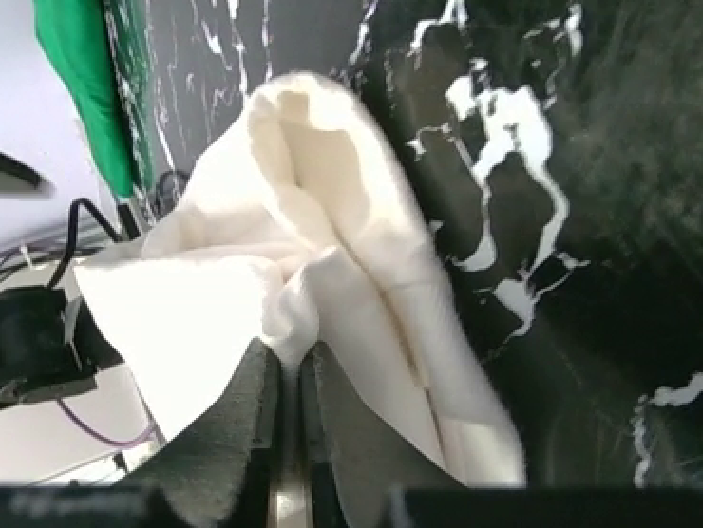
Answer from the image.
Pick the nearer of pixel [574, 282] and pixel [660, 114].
Pixel [660, 114]
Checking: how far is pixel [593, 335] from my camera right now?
0.11 m
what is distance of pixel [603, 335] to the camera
0.11 m
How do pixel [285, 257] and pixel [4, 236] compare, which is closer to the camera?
Pixel [285, 257]
